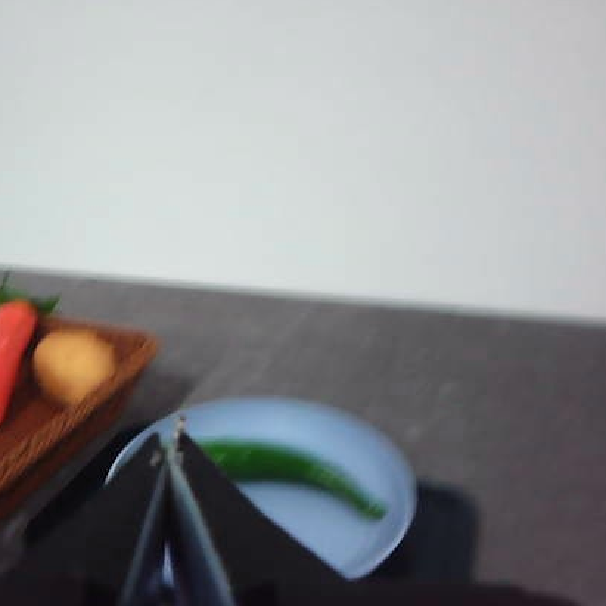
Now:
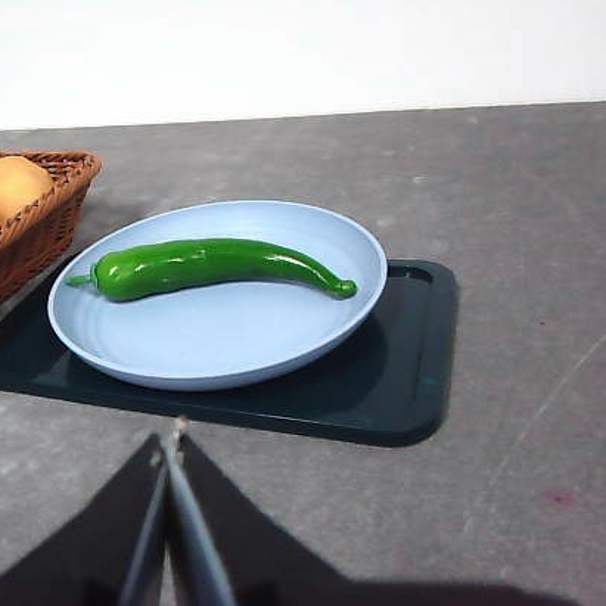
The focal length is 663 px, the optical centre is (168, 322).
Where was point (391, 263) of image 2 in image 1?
[421, 485]
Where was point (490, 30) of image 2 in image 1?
[521, 248]
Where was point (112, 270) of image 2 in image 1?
hidden
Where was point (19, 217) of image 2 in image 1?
[87, 399]
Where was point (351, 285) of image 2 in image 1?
[383, 508]
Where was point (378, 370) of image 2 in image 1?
hidden
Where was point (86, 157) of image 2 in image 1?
[146, 340]
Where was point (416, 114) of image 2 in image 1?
[449, 312]
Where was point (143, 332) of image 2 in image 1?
hidden
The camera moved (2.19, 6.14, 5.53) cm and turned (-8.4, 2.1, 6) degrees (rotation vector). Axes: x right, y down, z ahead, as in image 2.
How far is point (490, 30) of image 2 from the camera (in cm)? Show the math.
Match in image 1: (521, 248)
Lens distortion: small
Without the rotation = (521, 248) rotated by (8.4, -2.1, -6) degrees = (486, 113)
Parallax in y = 113 − 30 = 83 px
Pixels from centre = 113 − 322 = -209 px
Depth = (focal length × move down − pixels from centre × move ahead) ÷ parallax = (663 × 6.14 − (-209) × 5.53) ÷ 83 = (4070.82 − (-1155.77)) ÷ 83 = 5226.59 ÷ 83 = 63.0 cm
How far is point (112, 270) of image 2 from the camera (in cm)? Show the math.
Match in image 1: hidden, so can't triangulate
Depth by eye ≈ 41.6 cm
